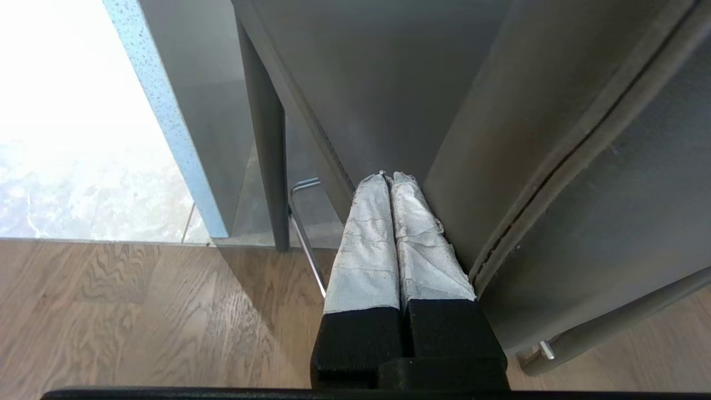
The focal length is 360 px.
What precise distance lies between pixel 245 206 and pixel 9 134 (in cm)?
67.3

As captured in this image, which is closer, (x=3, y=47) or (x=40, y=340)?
(x=40, y=340)

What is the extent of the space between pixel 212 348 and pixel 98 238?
1.225 feet

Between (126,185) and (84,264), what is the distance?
21.4cm

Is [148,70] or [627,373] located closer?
[148,70]

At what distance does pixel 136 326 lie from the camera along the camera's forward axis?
68.9 centimetres

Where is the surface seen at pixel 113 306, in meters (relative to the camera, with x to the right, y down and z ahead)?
(-0.483, 0.205, 0.707)

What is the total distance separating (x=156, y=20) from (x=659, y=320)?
1127 millimetres

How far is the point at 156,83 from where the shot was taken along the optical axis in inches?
18.95

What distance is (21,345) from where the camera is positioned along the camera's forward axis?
65.2 cm

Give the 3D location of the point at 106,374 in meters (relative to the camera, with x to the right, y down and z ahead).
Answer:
(-0.449, 0.307, 0.638)

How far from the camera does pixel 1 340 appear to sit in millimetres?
654

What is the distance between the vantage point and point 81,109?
1012mm

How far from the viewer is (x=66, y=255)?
0.759 m

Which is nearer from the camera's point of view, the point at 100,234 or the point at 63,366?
the point at 63,366

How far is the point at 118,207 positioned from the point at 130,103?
383mm

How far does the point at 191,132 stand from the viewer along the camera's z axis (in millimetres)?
568

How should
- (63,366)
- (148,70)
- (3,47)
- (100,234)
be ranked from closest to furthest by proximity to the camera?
(148,70)
(63,366)
(100,234)
(3,47)

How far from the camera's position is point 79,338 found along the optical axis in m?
0.668

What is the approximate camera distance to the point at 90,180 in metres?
0.874

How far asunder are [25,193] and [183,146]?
56.5cm

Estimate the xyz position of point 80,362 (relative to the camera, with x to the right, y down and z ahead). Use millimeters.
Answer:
(-502, 289, 646)

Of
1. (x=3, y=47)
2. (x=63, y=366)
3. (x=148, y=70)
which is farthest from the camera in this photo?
(x=3, y=47)
